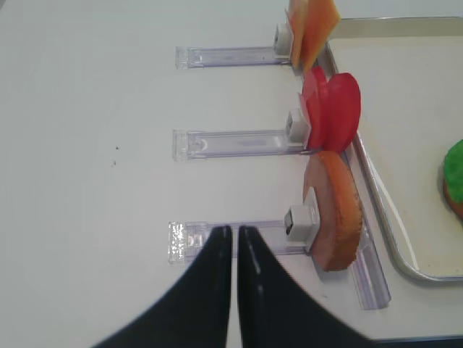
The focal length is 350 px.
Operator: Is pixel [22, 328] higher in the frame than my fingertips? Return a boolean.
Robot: False
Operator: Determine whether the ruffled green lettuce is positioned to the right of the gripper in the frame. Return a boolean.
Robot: True
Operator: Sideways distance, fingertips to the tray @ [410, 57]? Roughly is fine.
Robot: Right 23 cm
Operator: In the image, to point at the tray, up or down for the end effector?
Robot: Up
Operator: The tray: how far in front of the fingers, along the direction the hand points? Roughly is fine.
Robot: About 36 cm
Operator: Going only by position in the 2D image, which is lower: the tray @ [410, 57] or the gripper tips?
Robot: The gripper tips
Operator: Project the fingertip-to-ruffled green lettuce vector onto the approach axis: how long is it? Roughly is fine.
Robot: About 19 cm
